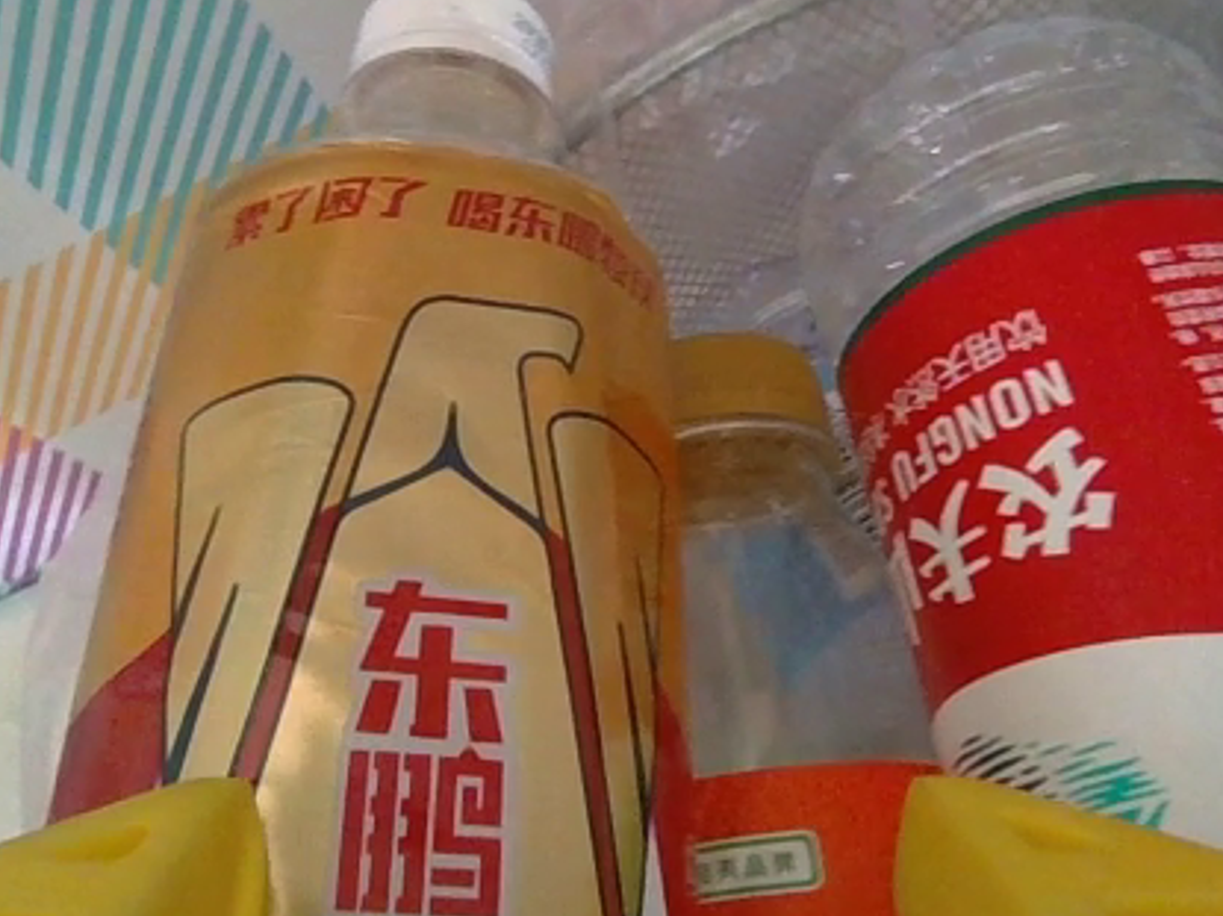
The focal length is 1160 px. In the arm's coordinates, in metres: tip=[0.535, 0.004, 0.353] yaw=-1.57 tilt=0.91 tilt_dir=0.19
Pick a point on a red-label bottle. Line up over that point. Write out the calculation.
Red-label bottle: pixel (1165, 460)
Going straight down, the gripper lands at: (598, 846)
Offset right in the image ≈ 0.056 m
Offset up in the image ≈ 0.038 m
Image right, in the arm's axes = (cos(yaw), sin(yaw)) = (cos(-1.57), sin(-1.57)) = (0.001, -1.000)
Image up, in the arm's axes = (-sin(yaw), cos(yaw)) = (1.000, 0.001)
Move = offset right * image right + offset up * image up = 0.056 * (0.001, -1.000) + 0.038 * (1.000, 0.001) = (0.038, -0.056) m
Goal = tip + move = (0.535, 0.004) + (0.038, -0.056) = (0.573, -0.052) m
Distance to move = sqrt(0.038^2 + (-0.056)^2) = 0.068 m
Lined up already (within 0.02 m)? 0.068 >= 0.02, so no
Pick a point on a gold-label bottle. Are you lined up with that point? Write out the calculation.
Gold-label bottle: pixel (384, 519)
Going straight down, the gripper lands at: (598, 846)
Offset right in the image ≈ -0.019 m
Offset up in the image ≈ 0.029 m
Image right, in the arm's axes = (cos(yaw), sin(yaw)) = (cos(-1.57), sin(-1.57)) = (0.001, -1.000)
Image up, in the arm's axes = (-sin(yaw), cos(yaw)) = (1.000, 0.001)
Move = offset right * image right + offset up * image up = -0.019 * (0.001, -1.000) + 0.029 * (1.000, 0.001) = (0.029, 0.019) m
Goal = tip + move = (0.535, 0.004) + (0.029, 0.019) = (0.564, 0.023) m
Distance to move = sqrt(0.029^2 + 0.019^2) = 0.035 m
Lined up (within 0.02 m)? 0.035 >= 0.02, so no
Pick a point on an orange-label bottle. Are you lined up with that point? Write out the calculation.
Orange-label bottle: pixel (767, 578)
Going straight down, the gripper lands at: (598, 846)
Offset right in the image ≈ 0.012 m
Offset up in the image ≈ 0.037 m
Image right, in the arm's axes = (cos(yaw), sin(yaw)) = (cos(-1.57), sin(-1.57)) = (0.001, -1.000)
Image up, in the arm's axes = (-sin(yaw), cos(yaw)) = (1.000, 0.001)
Move = offset right * image right + offset up * image up = 0.012 * (0.001, -1.000) + 0.037 * (1.000, 0.001) = (0.037, -0.012) m
Goal = tip + move = (0.535, 0.004) + (0.037, -0.012) = (0.572, -0.008) m
Distance to move = sqrt(0.037^2 + (-0.012)^2) = 0.039 m
Lined up (within 0.02 m)? 0.039 >= 0.02, so no
